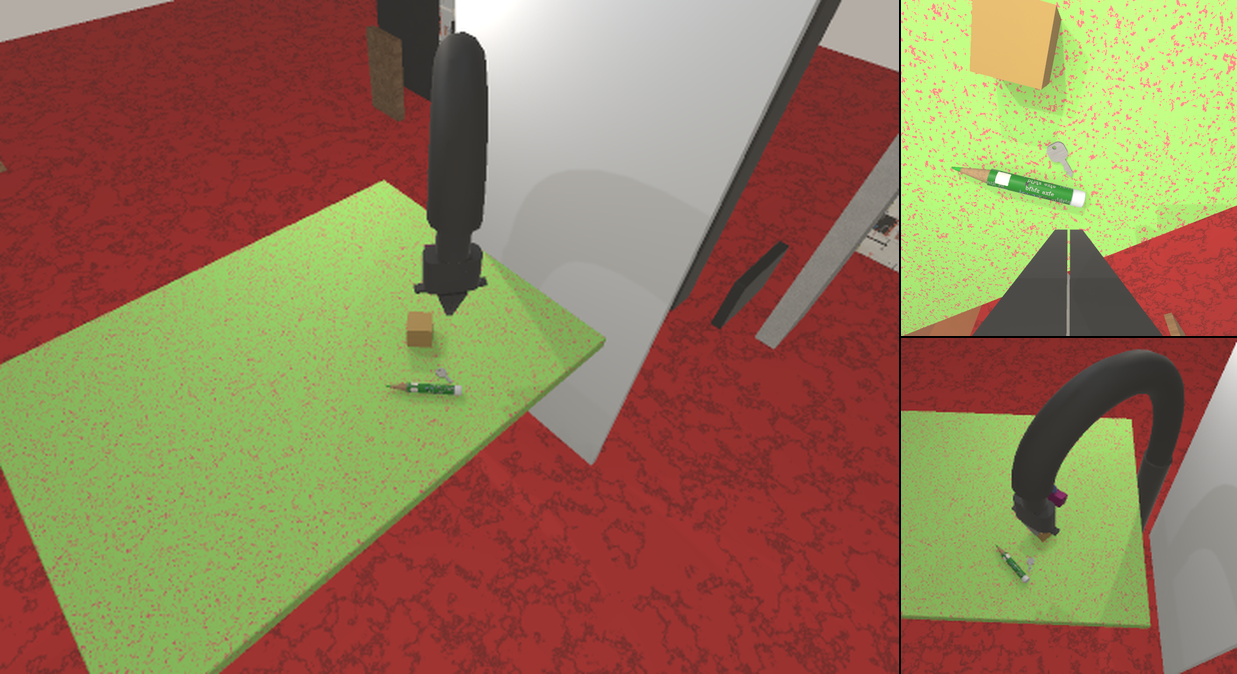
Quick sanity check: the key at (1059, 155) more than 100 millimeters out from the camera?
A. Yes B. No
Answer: A.
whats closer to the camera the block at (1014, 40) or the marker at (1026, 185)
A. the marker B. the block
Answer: B.
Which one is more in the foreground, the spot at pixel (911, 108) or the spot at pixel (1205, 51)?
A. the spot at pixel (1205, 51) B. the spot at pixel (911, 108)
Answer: A.
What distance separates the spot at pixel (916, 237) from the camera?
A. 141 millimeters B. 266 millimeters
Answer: B.
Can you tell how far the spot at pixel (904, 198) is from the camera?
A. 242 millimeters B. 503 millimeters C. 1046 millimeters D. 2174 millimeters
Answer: A.
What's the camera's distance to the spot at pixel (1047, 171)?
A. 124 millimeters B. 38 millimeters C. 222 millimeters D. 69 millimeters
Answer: C.
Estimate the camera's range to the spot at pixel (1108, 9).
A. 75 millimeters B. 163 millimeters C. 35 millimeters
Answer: B.
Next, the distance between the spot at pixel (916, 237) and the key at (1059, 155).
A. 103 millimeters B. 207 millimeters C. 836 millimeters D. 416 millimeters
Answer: B.
